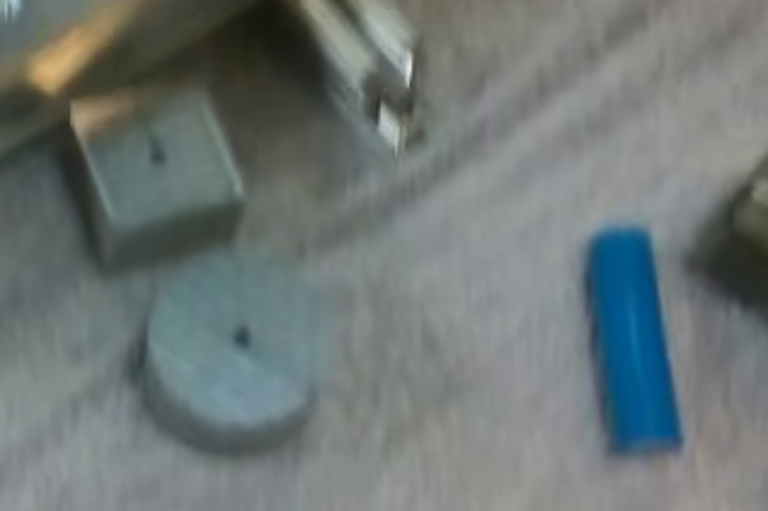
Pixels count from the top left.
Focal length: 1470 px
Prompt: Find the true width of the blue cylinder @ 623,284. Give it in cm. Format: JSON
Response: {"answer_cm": 2.0}

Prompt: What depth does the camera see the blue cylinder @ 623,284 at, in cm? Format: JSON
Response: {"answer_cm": 42.3}

